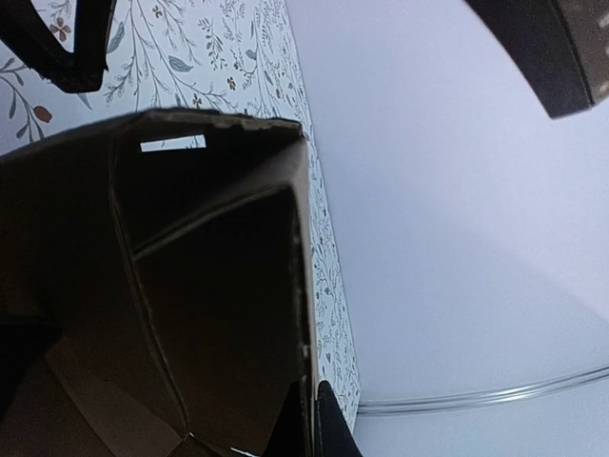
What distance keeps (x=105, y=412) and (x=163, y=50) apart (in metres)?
0.246

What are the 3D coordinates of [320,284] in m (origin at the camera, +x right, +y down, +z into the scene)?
(0.024, 0.097, 0.541)

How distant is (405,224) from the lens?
0.638 metres

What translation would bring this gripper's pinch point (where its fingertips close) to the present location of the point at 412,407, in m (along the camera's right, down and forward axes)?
(0.280, 0.423, 0.643)

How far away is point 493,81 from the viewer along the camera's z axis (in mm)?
517

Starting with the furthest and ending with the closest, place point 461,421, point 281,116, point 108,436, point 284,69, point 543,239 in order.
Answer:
point 461,421
point 543,239
point 284,69
point 281,116
point 108,436

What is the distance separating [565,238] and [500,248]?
164 millimetres

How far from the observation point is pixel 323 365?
0.499 meters

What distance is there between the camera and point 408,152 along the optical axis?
59.9 cm

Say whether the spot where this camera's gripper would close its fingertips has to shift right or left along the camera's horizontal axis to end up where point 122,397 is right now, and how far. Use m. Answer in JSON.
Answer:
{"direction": "left", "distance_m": 0.097}

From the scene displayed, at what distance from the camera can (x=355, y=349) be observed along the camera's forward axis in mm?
748

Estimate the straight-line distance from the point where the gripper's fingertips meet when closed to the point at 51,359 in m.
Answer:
0.115

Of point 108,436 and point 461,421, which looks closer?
point 108,436

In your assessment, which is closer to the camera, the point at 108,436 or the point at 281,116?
the point at 108,436

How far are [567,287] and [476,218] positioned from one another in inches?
11.98

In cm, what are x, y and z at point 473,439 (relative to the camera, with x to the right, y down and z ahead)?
(39.9, 50.7, 58.8)

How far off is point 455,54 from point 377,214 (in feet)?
1.190

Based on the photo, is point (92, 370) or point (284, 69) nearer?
point (92, 370)

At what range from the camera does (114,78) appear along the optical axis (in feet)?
0.539

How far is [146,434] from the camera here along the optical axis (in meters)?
0.142

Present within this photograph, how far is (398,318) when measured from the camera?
69.7 centimetres

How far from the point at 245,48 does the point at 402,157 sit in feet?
1.216

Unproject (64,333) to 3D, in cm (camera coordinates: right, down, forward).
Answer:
(-10.8, 4.8, 11.2)

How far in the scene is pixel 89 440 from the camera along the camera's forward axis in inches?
4.31

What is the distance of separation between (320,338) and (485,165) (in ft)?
1.482

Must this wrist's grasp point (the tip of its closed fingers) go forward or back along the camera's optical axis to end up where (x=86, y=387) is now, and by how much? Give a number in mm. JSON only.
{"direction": "forward", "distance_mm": 25}

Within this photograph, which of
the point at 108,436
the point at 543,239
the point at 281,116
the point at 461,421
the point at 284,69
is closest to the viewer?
the point at 108,436
